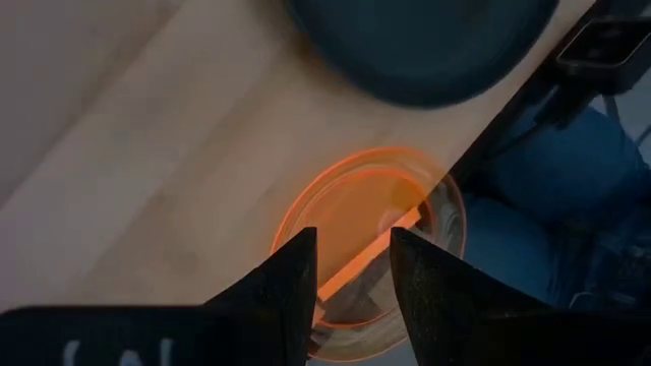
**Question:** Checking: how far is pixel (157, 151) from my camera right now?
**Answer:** ~6.6 in.

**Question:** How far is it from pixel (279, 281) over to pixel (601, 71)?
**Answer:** ~10.8 in.

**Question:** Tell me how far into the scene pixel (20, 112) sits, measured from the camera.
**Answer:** ~5.5 in.

